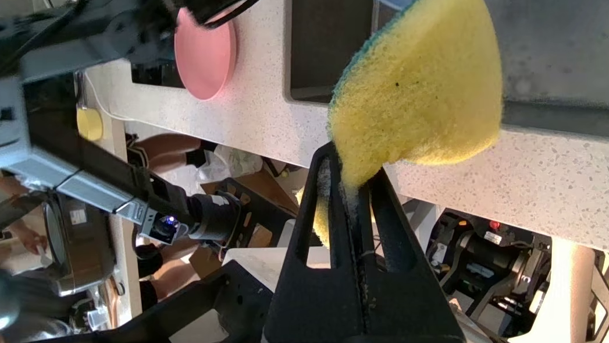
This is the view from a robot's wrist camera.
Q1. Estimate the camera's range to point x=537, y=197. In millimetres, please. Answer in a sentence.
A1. Seen from the camera, point x=537, y=197 lies at a depth of 368 millimetres.

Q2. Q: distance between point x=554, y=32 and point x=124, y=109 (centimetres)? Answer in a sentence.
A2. The straight-line distance between point x=554, y=32 and point x=124, y=109 is 105 centimetres.

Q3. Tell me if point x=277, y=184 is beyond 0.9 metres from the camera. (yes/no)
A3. yes

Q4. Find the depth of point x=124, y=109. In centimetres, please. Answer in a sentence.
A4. The z-distance from the camera to point x=124, y=109 is 110 centimetres.

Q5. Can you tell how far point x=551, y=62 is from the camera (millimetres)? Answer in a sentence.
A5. Point x=551, y=62 is at a depth of 507 millimetres.

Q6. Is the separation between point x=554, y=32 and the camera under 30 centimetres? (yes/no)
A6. no

